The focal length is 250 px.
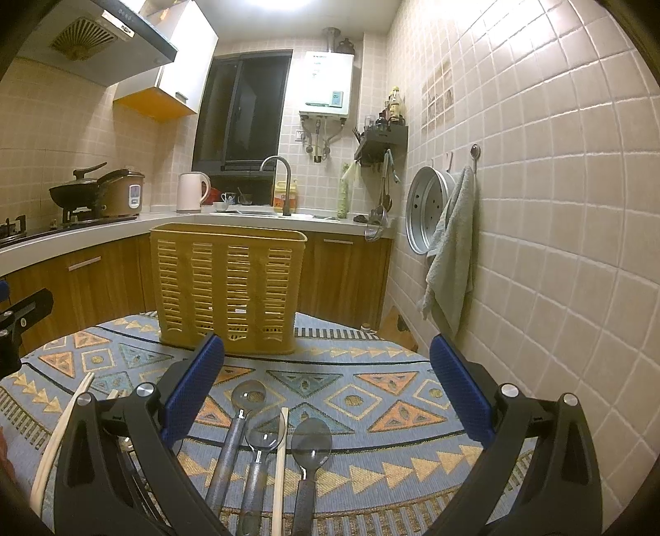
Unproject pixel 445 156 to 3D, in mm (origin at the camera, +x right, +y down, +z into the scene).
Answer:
(357, -345, 671)

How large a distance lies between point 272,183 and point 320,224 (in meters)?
0.766

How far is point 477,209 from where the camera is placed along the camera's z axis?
517 millimetres

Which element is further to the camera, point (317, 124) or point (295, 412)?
point (317, 124)

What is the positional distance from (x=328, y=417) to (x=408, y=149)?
1.118 m

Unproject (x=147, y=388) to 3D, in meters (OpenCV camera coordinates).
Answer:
(-0.058, 0.039, 0.060)

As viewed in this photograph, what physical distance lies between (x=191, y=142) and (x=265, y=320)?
1916mm

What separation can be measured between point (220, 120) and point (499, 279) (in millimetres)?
2087

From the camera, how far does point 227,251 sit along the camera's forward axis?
0.257m

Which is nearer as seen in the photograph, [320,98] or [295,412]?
[295,412]

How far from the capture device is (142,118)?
3.669 feet

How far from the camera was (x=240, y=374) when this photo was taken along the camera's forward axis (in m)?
0.254

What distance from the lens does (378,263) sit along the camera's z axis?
127.7cm

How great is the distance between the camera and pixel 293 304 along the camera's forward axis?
0.297m

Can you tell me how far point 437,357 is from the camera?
102 millimetres

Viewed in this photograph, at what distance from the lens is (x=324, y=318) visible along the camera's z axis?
1.355 meters

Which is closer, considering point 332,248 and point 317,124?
point 332,248
